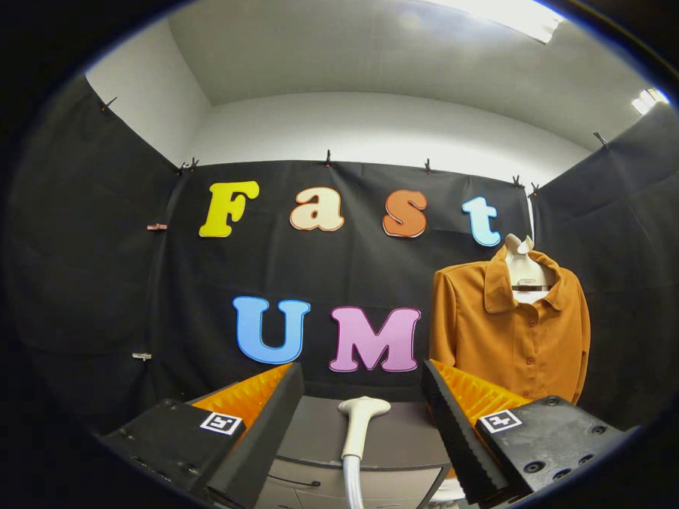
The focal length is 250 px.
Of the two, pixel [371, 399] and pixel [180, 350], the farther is pixel [180, 350].
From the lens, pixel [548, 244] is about 98.5 centimetres away.
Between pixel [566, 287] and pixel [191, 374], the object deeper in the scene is pixel [191, 374].
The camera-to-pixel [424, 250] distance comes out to 100.7 centimetres.
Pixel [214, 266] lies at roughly 99.7 centimetres from the camera.
